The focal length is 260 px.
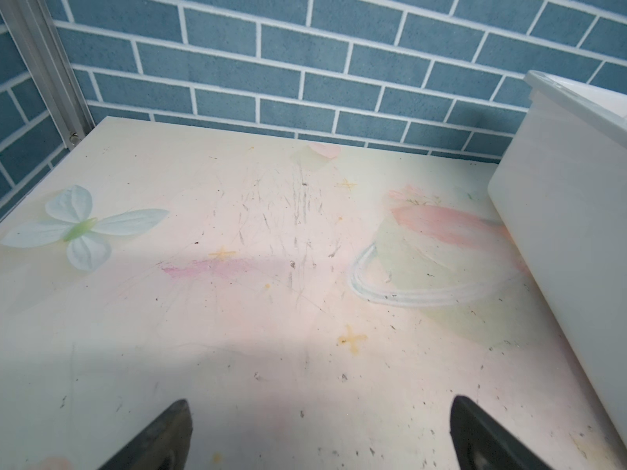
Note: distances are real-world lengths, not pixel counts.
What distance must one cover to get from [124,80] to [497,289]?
20.67 inches

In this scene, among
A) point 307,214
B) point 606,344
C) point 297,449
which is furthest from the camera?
point 307,214

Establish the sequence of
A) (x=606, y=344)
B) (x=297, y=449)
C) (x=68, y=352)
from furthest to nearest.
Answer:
(x=606, y=344) → (x=68, y=352) → (x=297, y=449)

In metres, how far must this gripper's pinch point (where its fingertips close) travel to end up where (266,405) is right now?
0.087

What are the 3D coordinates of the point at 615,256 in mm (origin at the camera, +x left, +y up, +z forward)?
(-229, -15, 194)

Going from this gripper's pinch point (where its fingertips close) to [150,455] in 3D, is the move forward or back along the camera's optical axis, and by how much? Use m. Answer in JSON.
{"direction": "back", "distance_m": 0.023}

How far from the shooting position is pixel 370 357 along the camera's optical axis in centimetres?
19.3

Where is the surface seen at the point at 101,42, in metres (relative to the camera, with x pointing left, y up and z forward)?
(0.263, 0.223, 0.356)

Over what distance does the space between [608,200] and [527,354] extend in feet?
0.429

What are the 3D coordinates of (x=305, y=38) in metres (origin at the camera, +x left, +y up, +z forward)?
(0.010, 0.243, 0.375)

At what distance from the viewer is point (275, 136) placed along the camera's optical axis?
0.433m

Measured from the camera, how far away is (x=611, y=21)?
0.397m

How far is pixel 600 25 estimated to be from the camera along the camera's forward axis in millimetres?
400

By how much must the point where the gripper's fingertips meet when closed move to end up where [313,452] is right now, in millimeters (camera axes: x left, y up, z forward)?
(1, -60, 56)

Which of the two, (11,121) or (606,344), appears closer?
(606,344)

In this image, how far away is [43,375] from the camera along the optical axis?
0.156 metres

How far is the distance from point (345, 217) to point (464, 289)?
14.5cm

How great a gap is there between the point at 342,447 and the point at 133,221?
255 mm

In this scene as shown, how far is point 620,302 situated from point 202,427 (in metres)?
0.299

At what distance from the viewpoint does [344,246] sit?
277 mm

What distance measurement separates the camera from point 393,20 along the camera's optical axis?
0.372 meters

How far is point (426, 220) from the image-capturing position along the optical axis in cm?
33.8

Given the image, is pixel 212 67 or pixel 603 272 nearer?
pixel 603 272

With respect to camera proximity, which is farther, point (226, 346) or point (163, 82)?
point (163, 82)

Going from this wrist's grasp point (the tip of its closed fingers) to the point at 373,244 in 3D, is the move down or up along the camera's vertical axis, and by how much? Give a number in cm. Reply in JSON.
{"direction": "up", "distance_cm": 4.7}

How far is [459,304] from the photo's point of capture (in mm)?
245

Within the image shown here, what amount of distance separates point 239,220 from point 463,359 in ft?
0.787
